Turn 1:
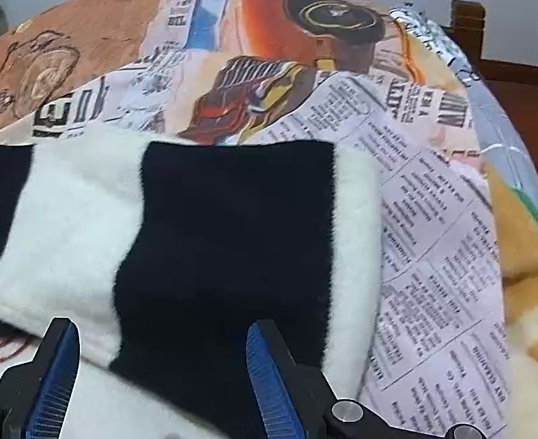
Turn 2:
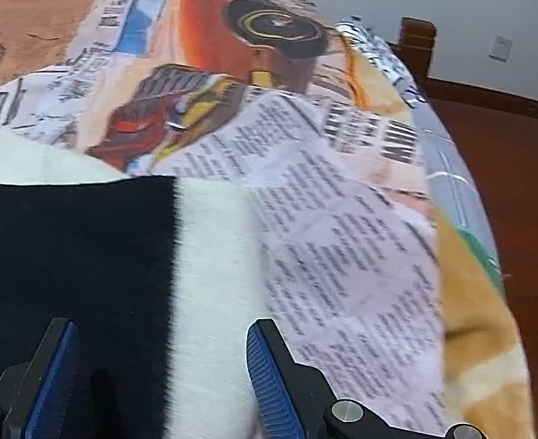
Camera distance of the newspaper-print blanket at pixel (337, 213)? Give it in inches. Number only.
8.1
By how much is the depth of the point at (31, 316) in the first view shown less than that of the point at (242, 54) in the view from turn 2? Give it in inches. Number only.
11.2
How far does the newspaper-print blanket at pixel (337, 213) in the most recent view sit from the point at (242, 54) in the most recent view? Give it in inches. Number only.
13.4
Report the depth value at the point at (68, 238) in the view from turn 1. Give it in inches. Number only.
8.4
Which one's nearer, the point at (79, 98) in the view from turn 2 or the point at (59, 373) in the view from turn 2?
point at (59, 373) in the view from turn 2
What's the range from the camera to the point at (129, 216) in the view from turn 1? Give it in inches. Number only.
8.4
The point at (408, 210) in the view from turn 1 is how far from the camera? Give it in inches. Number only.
8.5
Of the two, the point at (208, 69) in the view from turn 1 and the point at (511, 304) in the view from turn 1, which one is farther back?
point at (208, 69) in the view from turn 1
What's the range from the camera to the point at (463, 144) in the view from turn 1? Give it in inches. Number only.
8.5
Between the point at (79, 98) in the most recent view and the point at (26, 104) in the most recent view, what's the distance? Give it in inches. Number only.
2.6
